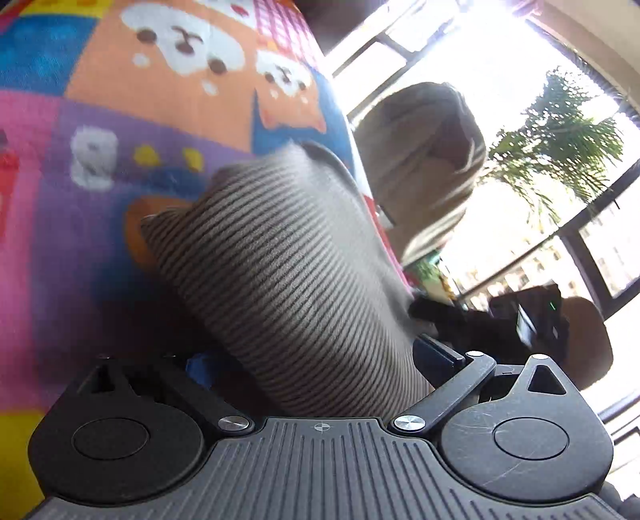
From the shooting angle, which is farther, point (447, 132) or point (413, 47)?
point (413, 47)

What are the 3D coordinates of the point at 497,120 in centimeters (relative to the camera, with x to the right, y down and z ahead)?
(124.2, -102.2, 165.9)

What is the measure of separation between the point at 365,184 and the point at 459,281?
1849 millimetres

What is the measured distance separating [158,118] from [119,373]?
20.9 centimetres

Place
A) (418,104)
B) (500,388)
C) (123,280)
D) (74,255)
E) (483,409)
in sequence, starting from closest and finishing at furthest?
(483,409) < (500,388) < (74,255) < (123,280) < (418,104)

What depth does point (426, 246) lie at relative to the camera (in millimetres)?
1218

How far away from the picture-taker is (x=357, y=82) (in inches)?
104.94

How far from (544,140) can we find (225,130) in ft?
6.696

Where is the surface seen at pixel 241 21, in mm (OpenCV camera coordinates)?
(-104, -322, 288)

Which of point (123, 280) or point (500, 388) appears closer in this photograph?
point (500, 388)

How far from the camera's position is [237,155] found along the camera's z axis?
0.890ft

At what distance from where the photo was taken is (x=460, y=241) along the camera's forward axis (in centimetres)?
201.1

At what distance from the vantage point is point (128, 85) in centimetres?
17.2

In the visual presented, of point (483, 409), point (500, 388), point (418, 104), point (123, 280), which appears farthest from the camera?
point (418, 104)

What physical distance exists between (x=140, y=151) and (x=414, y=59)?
9.563ft

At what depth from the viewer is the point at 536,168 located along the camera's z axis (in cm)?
148.2

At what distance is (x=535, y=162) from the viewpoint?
1474 millimetres

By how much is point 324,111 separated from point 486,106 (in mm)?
2075

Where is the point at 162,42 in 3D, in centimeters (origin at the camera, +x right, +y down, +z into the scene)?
(-15.1, -21.4, 19.6)

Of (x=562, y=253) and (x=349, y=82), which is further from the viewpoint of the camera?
(x=349, y=82)

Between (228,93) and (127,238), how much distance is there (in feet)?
0.657

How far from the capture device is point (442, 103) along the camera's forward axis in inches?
36.94

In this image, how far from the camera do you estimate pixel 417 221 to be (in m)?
1.125
